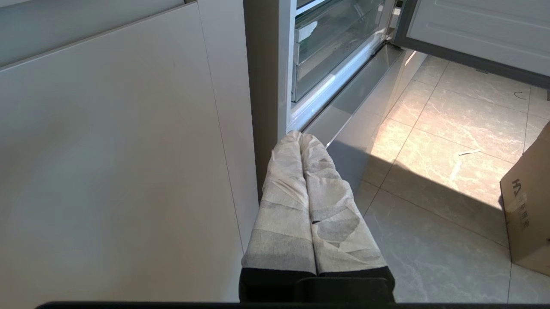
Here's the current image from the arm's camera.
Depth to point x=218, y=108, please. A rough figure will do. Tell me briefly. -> Point x=218, y=108 lies at roughly 36 cm from the camera.
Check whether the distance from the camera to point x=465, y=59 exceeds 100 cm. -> nope
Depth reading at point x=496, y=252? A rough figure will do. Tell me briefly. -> The photo places point x=496, y=252 at a depth of 115 cm.
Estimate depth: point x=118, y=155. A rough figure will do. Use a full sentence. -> From where the picture was taken, point x=118, y=155 is about 26 cm away.
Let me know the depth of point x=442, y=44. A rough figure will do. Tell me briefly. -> The depth at point x=442, y=44 is 69 cm.
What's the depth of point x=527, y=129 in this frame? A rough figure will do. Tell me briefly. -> Point x=527, y=129 lies at roughly 162 cm from the camera.
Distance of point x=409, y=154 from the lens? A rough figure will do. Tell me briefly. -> Point x=409, y=154 has a depth from the camera of 151 cm.
